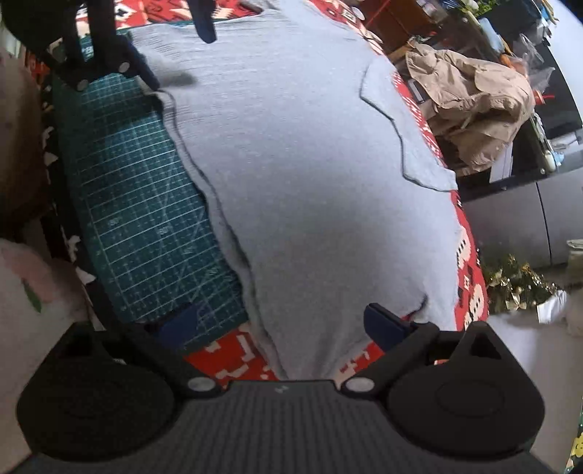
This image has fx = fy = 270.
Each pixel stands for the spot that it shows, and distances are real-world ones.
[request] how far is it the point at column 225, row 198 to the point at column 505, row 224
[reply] Estimated: 67.7 inches.
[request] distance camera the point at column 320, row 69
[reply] The point at column 320, row 69 sits about 11.9 inches away.
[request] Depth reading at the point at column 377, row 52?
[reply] That's 16.5 inches.
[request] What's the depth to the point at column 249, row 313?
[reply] It's 8.0 inches away.
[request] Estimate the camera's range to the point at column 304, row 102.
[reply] Its depth is about 10.7 inches.
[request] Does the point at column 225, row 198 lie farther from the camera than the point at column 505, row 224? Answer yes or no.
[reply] no
